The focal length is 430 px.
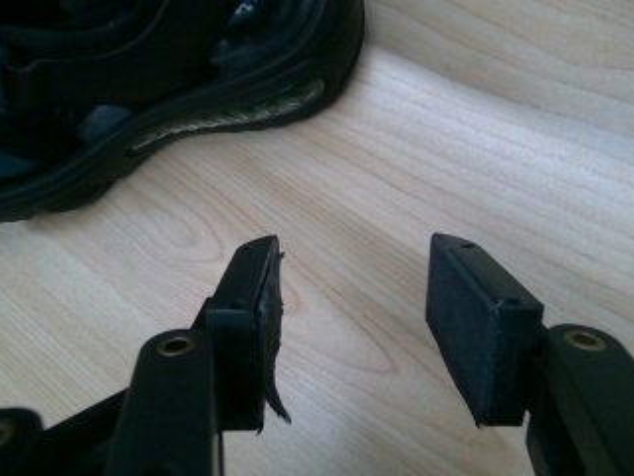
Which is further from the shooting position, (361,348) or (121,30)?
(361,348)

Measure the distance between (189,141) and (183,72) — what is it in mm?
47

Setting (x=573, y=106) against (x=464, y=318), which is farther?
(x=573, y=106)

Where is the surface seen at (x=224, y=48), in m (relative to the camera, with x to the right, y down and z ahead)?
(-0.031, -0.063, 0.143)

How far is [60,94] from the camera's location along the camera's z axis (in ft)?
0.401

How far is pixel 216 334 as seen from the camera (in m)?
0.072

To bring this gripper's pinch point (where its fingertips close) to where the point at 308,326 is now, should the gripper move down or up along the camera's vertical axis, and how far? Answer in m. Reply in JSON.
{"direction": "down", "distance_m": 0.025}

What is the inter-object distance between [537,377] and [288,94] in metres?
0.119

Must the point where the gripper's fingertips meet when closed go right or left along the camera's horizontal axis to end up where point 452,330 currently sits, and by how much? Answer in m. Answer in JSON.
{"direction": "right", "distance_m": 0.018}

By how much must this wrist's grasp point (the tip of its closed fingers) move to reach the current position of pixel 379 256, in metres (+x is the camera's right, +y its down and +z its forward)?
(0.012, 0.000, 0.040)

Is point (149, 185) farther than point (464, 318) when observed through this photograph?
Yes

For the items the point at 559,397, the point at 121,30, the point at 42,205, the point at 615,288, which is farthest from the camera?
the point at 42,205

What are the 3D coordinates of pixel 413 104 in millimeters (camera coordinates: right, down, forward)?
(36, -49, 159)

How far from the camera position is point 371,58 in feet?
0.542

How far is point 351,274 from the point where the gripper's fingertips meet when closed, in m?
0.042

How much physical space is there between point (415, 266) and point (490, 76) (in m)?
0.074

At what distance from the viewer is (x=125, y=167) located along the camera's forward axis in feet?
0.571

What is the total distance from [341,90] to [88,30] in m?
0.088

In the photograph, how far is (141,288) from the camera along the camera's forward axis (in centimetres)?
17.3

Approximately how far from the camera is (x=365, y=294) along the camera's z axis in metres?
0.152

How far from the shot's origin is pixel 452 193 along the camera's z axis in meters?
0.150

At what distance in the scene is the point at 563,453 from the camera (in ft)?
0.203

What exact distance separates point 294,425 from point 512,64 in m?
0.149

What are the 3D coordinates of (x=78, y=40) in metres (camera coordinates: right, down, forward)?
(-0.061, -0.051, 0.110)

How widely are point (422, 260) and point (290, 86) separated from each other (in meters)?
0.075

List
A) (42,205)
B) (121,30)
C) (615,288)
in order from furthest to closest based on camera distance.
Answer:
(42,205)
(615,288)
(121,30)

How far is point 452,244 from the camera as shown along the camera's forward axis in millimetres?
93
